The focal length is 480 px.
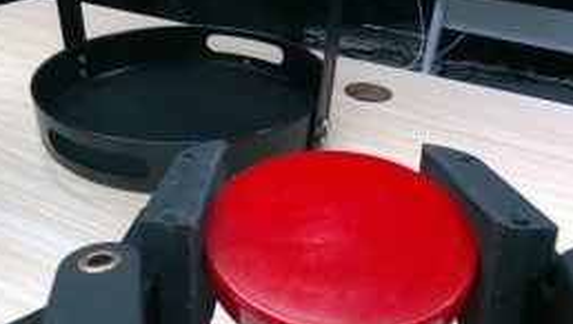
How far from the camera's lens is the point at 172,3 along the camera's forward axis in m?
1.845

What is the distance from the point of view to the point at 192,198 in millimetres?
78

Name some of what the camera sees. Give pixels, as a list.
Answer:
- clear plastic bottle (338, 245)

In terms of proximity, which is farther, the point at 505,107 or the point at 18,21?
the point at 18,21

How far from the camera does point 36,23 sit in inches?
24.44

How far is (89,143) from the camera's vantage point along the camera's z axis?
0.319 metres

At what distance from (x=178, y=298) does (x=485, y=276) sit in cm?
4.7

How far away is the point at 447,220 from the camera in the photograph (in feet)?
0.265

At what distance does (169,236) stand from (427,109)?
0.434 meters

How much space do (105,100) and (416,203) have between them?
16.21 inches

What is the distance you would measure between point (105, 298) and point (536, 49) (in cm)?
236.7

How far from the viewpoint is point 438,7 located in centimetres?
188.1

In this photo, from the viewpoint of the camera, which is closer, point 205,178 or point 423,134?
point 205,178

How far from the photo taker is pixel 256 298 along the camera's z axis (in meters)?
0.066

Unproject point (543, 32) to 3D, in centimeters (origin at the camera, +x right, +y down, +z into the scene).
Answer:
(97.1, -49.3, 181.9)

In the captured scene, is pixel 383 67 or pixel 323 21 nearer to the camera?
pixel 383 67

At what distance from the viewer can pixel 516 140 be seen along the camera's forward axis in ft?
1.406

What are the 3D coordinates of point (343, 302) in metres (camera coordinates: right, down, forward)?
(0.008, 0.019, 0.066)
